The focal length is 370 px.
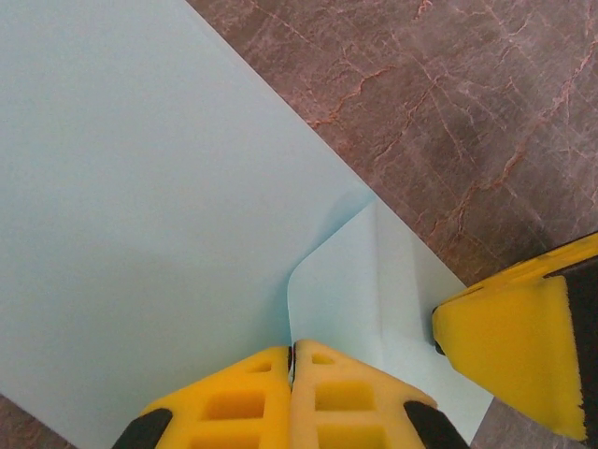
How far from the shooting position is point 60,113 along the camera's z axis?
85 millimetres

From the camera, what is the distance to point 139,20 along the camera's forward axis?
0.309 feet

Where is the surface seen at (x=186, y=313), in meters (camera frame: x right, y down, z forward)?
(-0.026, 0.021, 0.089)

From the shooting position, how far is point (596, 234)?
0.115m

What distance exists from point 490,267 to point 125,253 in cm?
11.2

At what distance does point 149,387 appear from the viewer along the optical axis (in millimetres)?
84

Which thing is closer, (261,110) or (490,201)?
(261,110)

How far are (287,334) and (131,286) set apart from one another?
0.133ft

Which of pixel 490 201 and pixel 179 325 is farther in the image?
pixel 490 201

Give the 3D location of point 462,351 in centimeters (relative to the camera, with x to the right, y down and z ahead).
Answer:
(4.5, 3.4, 9.8)

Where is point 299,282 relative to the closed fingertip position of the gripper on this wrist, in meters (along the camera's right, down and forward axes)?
(0.000, -0.019, 0.006)

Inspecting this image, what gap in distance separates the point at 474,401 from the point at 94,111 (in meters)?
0.136

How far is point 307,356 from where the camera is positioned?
0.080 m

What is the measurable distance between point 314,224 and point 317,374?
0.043m

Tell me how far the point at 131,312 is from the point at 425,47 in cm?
12.4

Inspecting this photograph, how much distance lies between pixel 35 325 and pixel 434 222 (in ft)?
0.362

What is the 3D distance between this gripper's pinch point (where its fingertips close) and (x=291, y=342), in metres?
0.005

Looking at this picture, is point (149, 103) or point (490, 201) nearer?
point (149, 103)

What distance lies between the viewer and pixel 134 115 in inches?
3.57

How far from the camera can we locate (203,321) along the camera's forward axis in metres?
0.090

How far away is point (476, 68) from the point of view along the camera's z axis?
0.440 feet

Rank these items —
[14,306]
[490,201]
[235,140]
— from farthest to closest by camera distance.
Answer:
[490,201] → [235,140] → [14,306]

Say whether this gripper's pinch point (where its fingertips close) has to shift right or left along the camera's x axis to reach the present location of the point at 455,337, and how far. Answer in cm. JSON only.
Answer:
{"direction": "right", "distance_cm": 4.3}

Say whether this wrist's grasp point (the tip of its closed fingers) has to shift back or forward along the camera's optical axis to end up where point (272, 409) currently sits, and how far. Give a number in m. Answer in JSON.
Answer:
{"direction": "back", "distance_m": 0.030}

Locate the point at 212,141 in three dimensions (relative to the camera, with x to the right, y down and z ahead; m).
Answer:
(-0.022, -0.022, 0.097)

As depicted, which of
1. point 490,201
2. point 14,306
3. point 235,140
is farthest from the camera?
point 490,201

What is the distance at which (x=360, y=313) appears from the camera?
103mm
